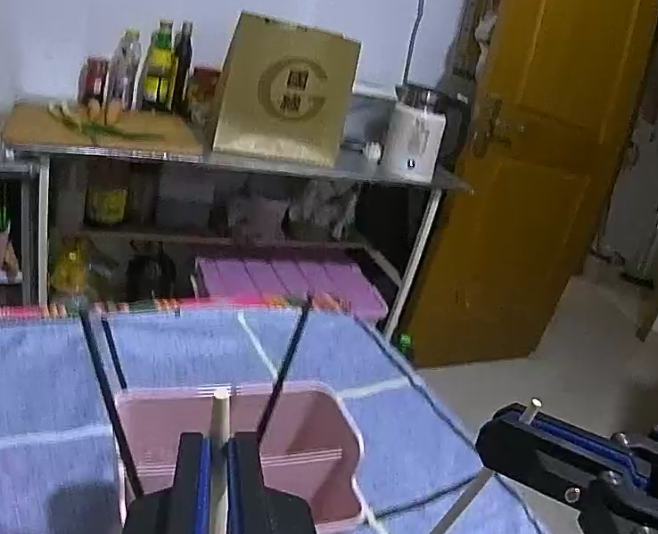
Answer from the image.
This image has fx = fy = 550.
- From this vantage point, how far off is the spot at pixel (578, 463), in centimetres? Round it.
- 15 centimetres, roughly.
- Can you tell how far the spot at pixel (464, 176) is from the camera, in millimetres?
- It's about 1579 millimetres away.
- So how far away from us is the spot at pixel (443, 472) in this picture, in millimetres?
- Approximately 511 millimetres.
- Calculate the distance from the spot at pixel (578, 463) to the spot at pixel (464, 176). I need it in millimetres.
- roughly 1497 millimetres
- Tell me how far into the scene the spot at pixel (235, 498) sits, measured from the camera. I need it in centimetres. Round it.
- 9 centimetres.
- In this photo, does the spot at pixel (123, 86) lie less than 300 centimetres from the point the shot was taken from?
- Yep
